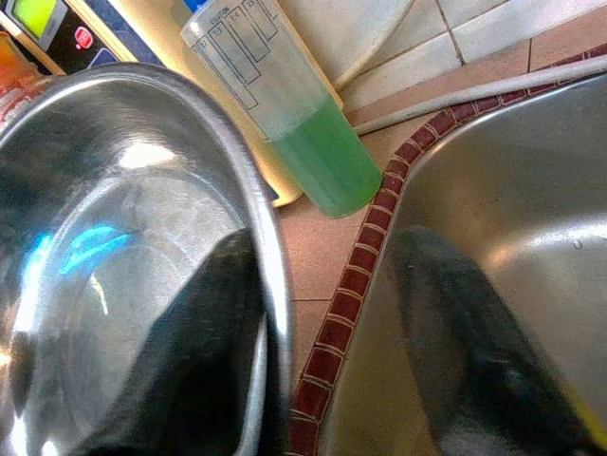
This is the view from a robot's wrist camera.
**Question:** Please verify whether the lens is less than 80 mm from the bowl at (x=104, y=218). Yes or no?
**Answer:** No

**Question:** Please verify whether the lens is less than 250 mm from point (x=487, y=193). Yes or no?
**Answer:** No

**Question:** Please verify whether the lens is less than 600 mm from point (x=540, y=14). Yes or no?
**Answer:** Yes

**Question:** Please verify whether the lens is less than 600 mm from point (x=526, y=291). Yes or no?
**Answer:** Yes

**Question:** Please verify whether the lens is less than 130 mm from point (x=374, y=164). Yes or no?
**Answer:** No

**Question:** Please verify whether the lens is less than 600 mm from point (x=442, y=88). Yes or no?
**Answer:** Yes

